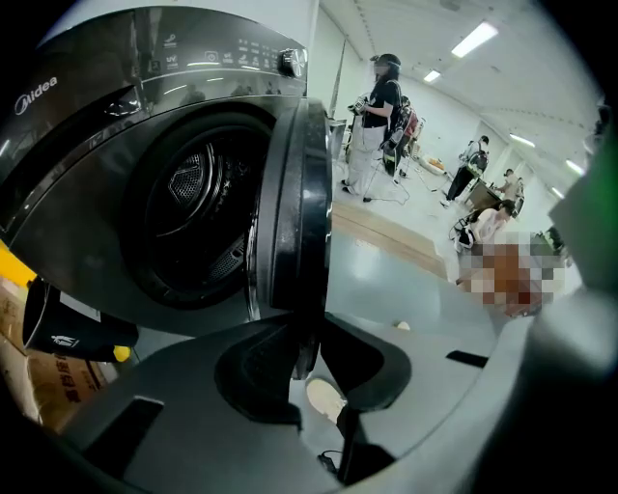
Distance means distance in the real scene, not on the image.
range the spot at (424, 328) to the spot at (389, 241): 722 mm
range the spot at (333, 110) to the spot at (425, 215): 2852 mm
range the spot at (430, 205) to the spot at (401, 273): 2116 mm
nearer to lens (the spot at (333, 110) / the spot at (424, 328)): The spot at (424, 328)
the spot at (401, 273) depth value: 787 mm
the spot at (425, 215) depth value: 1763 mm
